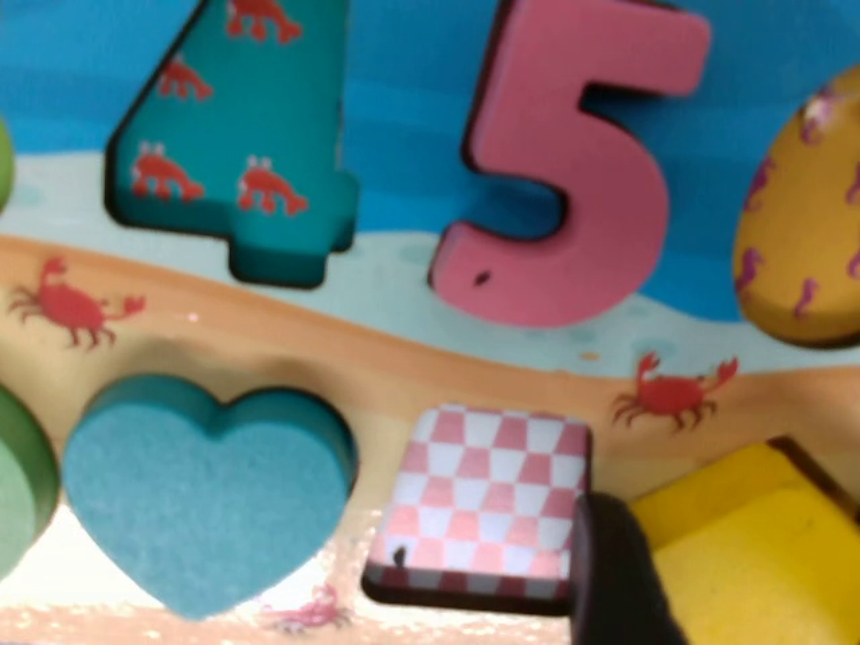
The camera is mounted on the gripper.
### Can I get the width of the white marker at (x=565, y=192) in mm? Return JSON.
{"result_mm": null}

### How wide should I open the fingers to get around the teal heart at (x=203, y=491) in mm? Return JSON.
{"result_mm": 35}

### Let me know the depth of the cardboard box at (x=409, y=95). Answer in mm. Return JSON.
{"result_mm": null}

